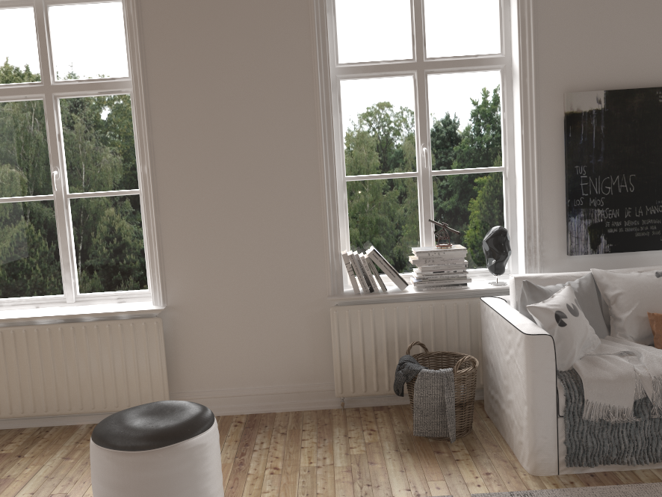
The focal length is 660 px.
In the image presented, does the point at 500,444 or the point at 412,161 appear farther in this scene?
the point at 412,161

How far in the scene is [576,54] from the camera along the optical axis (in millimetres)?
3675

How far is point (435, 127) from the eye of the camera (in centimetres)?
392

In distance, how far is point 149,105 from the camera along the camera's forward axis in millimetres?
3669

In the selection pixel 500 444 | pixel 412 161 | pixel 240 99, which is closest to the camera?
pixel 500 444

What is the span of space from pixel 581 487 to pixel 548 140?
1.87 meters

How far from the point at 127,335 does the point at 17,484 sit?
3.08ft

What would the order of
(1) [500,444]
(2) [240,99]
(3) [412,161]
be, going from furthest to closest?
(3) [412,161] → (2) [240,99] → (1) [500,444]

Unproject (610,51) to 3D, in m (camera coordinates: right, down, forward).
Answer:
(1.55, -1.09, 3.68)

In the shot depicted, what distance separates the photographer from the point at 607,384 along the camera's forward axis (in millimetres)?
2845

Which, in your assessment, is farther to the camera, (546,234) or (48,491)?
(546,234)

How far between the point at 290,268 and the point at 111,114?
54.8 inches

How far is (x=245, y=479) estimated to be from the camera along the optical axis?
9.99 ft

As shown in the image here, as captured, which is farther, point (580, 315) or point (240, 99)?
point (240, 99)

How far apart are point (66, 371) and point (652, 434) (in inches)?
119

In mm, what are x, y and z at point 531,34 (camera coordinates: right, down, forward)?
(1106, -1179, 3657)

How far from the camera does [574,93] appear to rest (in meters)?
3.66

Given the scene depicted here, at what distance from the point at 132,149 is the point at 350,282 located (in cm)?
152

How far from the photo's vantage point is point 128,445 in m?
2.50

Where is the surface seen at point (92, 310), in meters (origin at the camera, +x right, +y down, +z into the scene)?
(-1.37, 0.36, 3.79)

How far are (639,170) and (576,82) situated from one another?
605 mm

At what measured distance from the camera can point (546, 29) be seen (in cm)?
366

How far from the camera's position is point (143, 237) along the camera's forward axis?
3.95 meters
